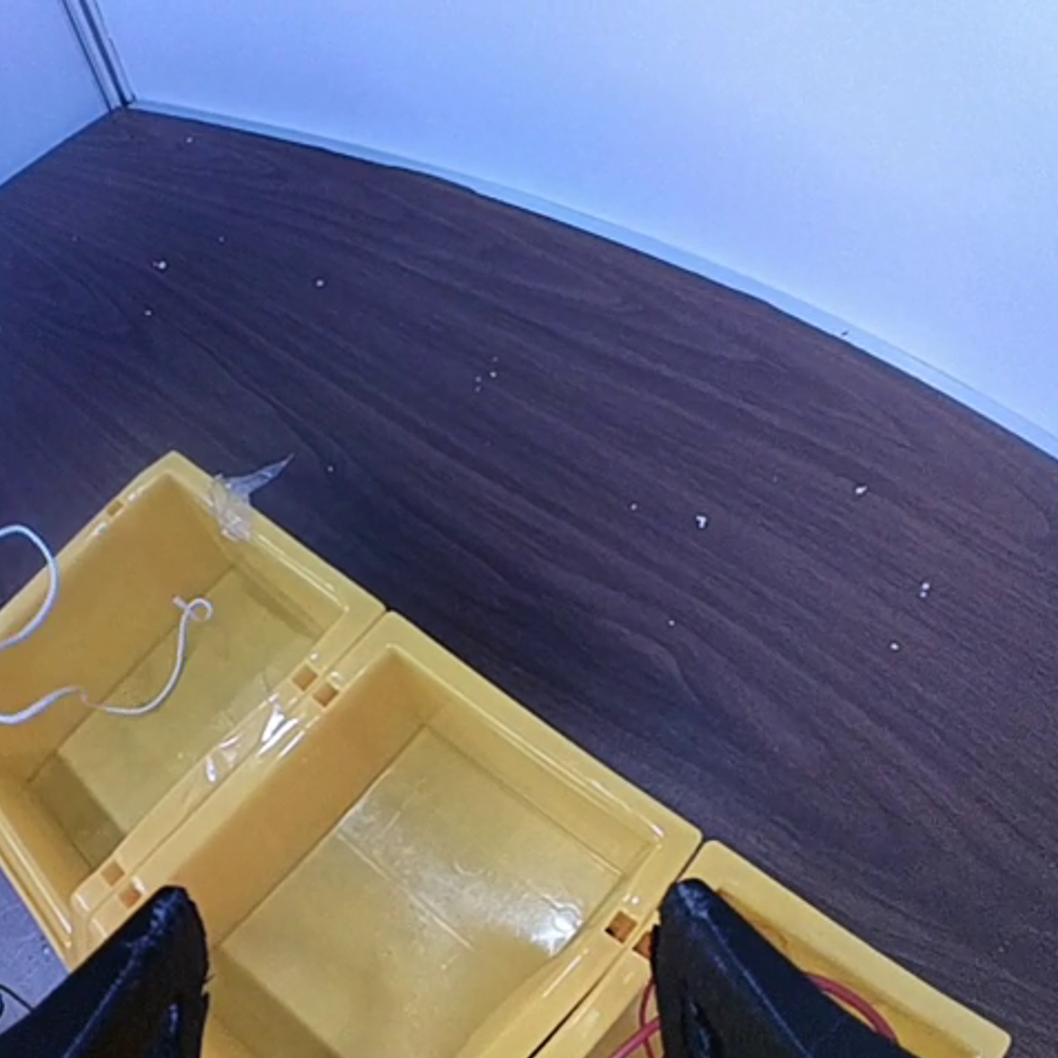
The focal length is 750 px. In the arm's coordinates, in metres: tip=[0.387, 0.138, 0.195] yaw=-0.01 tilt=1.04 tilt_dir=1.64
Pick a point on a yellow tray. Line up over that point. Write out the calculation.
Yellow tray: at (69, 792)
Where the gripper would land: (496, 969)
Error right in the picture ≈ -0.184 m
Error up in the picture ≈ 0.068 m
Picture right, in the arm's axes = (cos(yaw), sin(yaw)) = (cos(-0.01), sin(-0.01)) = (1.000, -0.010)
Picture up, in the arm's axes = (-sin(yaw), cos(yaw)) = (0.010, 1.000)
Move = error right × picture right + error up × picture up = -0.184 × (1.000, -0.010) + 0.068 × (0.010, 1.000) = (-0.183, 0.070) m
New position = tip + move = (0.387, 0.138) + (-0.183, 0.070) = (0.204, 0.208) m
Distance to move = √((-0.183)² + 0.070²) = 0.196 m
Lined up to begin with (within 0.02 m)? 0.196 ≥ 0.02, so no
